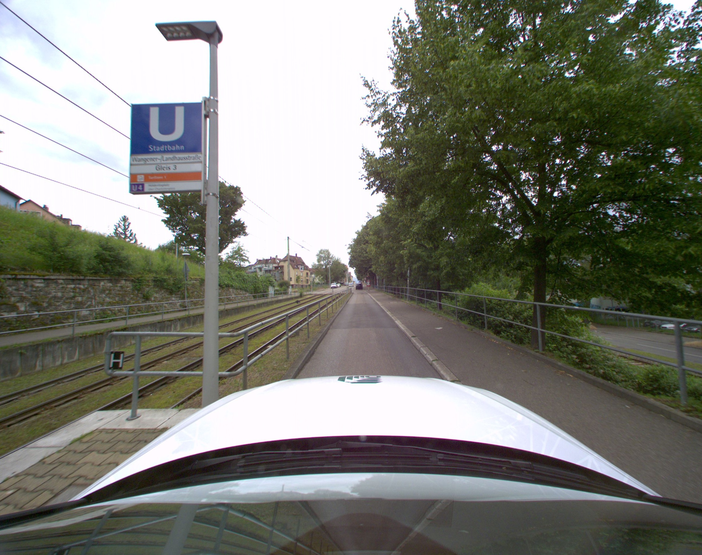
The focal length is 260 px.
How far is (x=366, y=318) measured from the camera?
11.0 meters

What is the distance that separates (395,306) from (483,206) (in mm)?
7656

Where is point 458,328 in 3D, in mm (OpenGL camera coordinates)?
(2923, -1476, -7507)

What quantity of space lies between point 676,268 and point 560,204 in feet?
7.27

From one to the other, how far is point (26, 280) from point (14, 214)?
6417 millimetres

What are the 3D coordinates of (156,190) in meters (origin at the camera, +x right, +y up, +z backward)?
(-1.98, 0.83, -2.61)

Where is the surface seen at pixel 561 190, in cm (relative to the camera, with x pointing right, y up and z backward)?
(392, 161, -502)

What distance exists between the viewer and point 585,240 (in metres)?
4.88

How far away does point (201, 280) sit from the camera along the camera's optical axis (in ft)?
70.1

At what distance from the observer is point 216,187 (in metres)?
2.64

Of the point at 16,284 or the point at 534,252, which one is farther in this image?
the point at 16,284

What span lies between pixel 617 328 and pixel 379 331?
48.8 meters

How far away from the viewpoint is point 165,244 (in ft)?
234

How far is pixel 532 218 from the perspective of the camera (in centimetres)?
545

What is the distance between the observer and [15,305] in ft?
31.8

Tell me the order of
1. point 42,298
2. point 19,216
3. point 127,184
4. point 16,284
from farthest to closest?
point 19,216 > point 42,298 > point 16,284 > point 127,184

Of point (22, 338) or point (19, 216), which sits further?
point (19, 216)

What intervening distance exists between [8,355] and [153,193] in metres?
9.37

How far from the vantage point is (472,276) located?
12.0 metres

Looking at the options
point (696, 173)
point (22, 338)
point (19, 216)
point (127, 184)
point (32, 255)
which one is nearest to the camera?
point (127, 184)

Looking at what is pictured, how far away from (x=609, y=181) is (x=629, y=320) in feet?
182

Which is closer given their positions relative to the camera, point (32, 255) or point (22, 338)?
point (22, 338)

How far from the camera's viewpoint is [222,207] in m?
2.65
